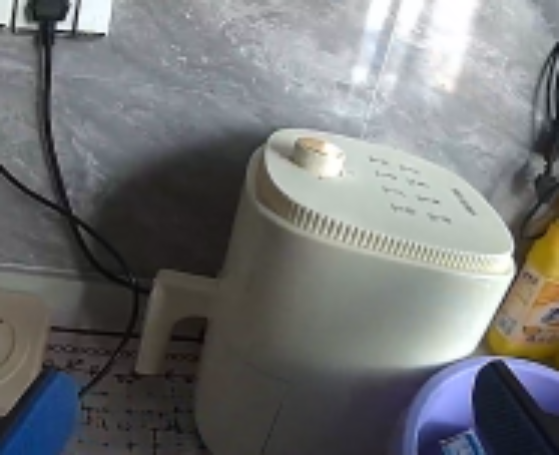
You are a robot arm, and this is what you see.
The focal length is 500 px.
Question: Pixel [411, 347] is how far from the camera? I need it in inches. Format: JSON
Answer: {"answer_in": 12.3}

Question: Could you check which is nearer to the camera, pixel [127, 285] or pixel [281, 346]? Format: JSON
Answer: {"answer": "pixel [281, 346]"}

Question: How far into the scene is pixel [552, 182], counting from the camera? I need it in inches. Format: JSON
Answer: {"answer_in": 21.0}

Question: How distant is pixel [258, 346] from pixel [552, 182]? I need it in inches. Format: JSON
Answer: {"answer_in": 16.6}

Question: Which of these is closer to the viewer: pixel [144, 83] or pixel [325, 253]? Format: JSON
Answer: {"answer": "pixel [325, 253]"}

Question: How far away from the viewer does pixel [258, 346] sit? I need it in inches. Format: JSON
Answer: {"answer_in": 12.9}

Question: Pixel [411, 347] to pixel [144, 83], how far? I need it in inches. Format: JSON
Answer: {"answer_in": 12.4}

